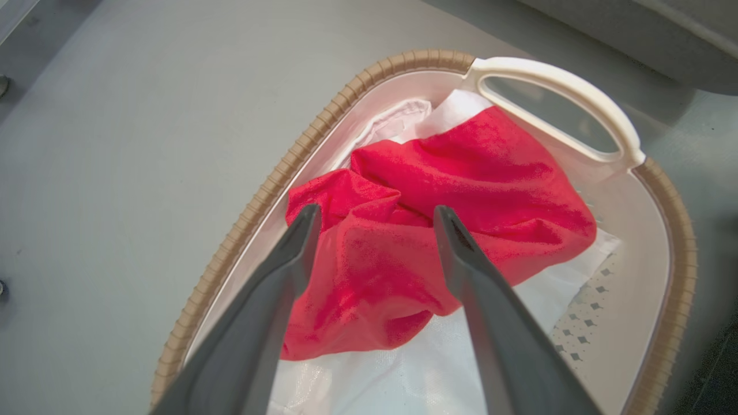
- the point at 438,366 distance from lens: 22.7 cm.
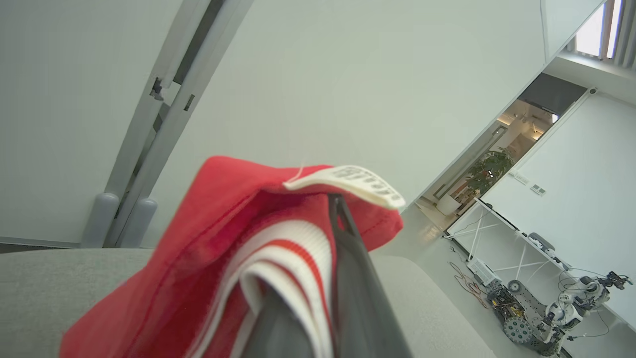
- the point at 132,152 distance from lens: 47.4 cm.
